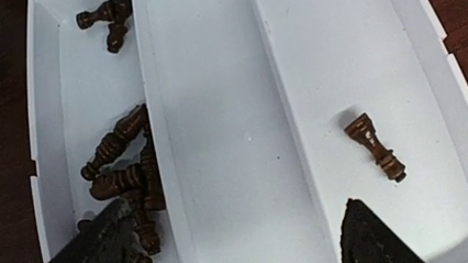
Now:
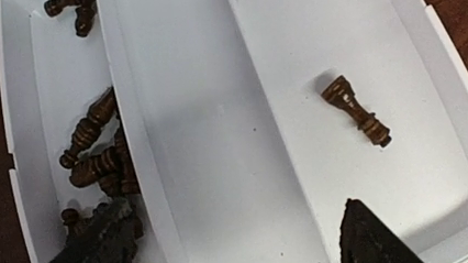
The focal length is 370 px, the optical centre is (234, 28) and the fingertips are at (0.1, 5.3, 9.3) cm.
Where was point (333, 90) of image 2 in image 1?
[356, 126]
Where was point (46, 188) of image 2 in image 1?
[65, 198]
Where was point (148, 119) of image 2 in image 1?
[176, 139]
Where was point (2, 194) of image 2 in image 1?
[15, 198]
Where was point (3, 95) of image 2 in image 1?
[31, 101]
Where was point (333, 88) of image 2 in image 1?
[356, 124]
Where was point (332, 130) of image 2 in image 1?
[352, 164]
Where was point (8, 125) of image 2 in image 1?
[33, 132]
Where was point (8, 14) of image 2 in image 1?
[39, 21]
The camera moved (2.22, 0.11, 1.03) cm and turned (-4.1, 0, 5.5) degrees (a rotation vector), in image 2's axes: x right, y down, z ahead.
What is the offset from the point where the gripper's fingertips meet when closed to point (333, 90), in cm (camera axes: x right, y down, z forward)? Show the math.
Match in image 1: (356, 126)
Lens distortion: too large to triangulate
Depth ≈ 20.4 cm
Right of the camera ≈ 5.6 cm
Down from the camera ≈ 3.5 cm
Offset = (right, down, depth) − fingertips = (5.6, 3.5, 20.4) − (0.1, 5.3, 9.3) = (5.5, -1.8, 11.1) cm
Would closing now pinch that exact spot? no
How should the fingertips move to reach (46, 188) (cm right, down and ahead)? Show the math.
Match in image 1: (65, 198)
Lens distortion: too large to triangulate
Depth ≈ 20.7 cm
Right of the camera ≈ -12.4 cm
Down from the camera ≈ 10.5 cm
Offset = (right, down, depth) − fingertips = (-12.4, 10.5, 20.7) − (0.1, 5.3, 9.3) = (-12.5, 5.2, 11.4) cm
Would closing now pinch that exact spot? no
